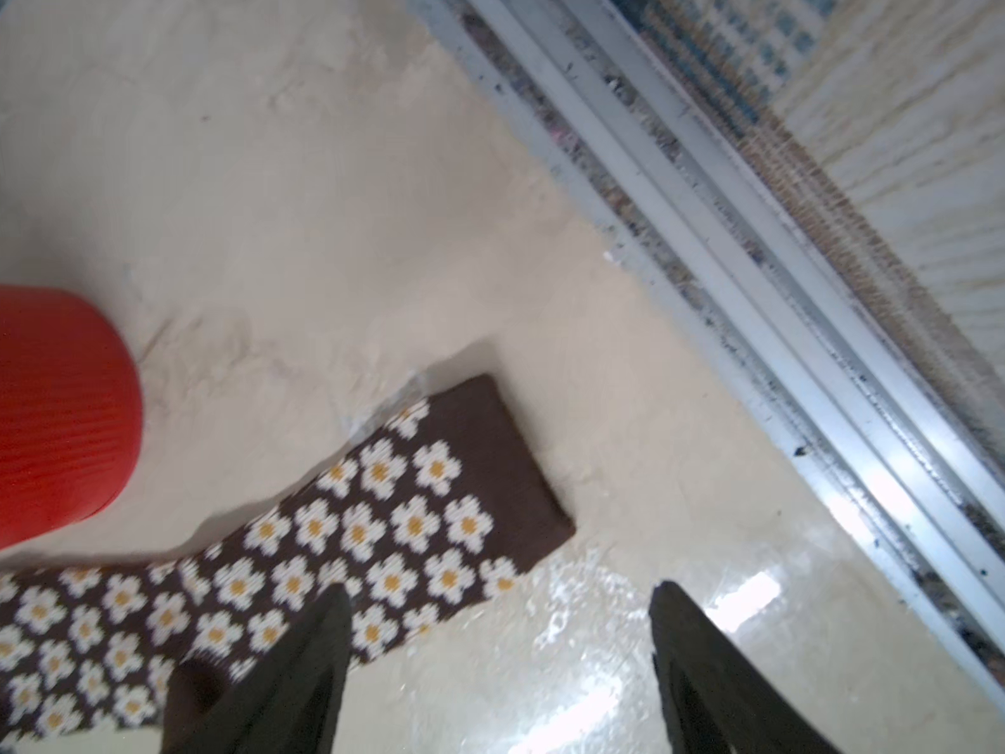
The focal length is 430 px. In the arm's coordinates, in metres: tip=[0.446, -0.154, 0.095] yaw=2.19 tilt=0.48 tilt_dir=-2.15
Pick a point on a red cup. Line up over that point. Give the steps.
Red cup: at (19, 383)
Going straight down, the gripper lands at: (537, 508)
Gap right in the picture ≈ -0.186 m
Gap up in the picture ≈ 0.044 m
Picture right, in the arm's axes = (cos(yaw), sin(yaw)) = (cos(2.19), sin(2.19)) = (-0.580, 0.814)
Picture up, in the arm's axes = (-sin(yaw), cos(yaw)) = (-0.814, -0.580)
Move = gap right × picture right + gap up × picture up = -0.186 × (-0.580, 0.814) + 0.044 × (-0.814, -0.580) = (0.072, -0.177) m
Target = tip + move = (0.446, -0.154) + (0.072, -0.177) = (0.518, -0.331) m
Distance to move = √(0.072² + (-0.177)²) = 0.191 m
Lined up already (within 0.02 m)? 0.191 ≥ 0.02, so no
